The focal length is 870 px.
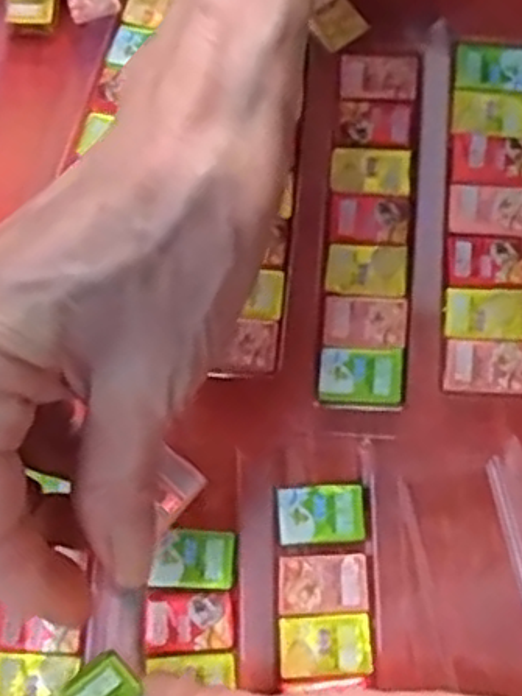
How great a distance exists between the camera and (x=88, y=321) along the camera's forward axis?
177 millimetres

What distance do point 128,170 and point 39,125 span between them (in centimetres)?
12.8

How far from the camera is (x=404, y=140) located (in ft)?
0.927

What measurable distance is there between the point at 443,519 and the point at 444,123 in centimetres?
12.7

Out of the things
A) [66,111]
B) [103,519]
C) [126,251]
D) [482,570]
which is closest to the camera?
[126,251]

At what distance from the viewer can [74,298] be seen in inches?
6.87

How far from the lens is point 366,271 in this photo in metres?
0.272

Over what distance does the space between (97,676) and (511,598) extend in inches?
4.75

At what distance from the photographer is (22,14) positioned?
31.0 cm

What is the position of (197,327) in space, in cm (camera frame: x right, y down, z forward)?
(-1.4, -0.4, 18.9)

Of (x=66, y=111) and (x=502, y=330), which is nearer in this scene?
(x=502, y=330)

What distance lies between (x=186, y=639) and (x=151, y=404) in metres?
0.092

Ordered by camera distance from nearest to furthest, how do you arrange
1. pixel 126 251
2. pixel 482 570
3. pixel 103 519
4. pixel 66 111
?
pixel 126 251
pixel 103 519
pixel 482 570
pixel 66 111

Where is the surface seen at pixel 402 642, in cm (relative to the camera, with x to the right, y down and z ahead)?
(4.2, 8.6, 25.3)

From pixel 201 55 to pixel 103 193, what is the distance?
0.038m

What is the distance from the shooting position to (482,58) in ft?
0.940

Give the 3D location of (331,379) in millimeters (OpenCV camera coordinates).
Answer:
(21, 9, 264)

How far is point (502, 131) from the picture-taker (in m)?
0.280

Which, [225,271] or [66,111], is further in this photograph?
[66,111]

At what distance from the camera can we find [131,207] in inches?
7.09

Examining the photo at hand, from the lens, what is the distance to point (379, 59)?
0.948 ft

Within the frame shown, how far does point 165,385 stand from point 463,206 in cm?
13.1
